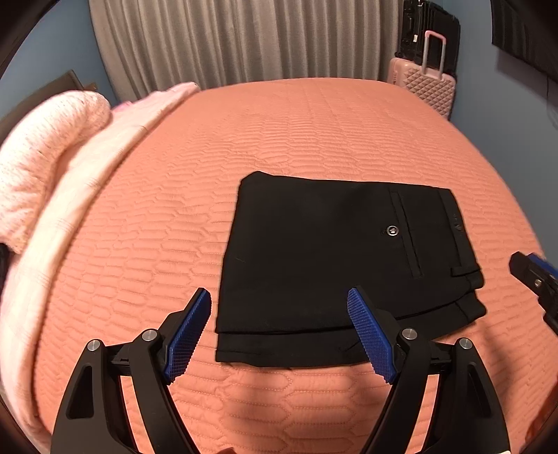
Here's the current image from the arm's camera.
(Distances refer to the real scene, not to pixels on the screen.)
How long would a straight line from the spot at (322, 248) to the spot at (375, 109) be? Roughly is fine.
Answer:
Approximately 60 centimetres.
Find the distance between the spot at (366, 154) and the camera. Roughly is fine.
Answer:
Approximately 40 centimetres.
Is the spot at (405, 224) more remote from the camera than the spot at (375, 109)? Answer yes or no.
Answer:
No.
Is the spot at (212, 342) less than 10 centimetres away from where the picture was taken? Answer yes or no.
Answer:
No.
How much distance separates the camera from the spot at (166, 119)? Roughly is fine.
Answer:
Approximately 67 centimetres.
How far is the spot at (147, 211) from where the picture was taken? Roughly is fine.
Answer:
Approximately 35 centimetres.
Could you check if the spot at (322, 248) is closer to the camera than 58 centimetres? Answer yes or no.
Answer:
Yes.
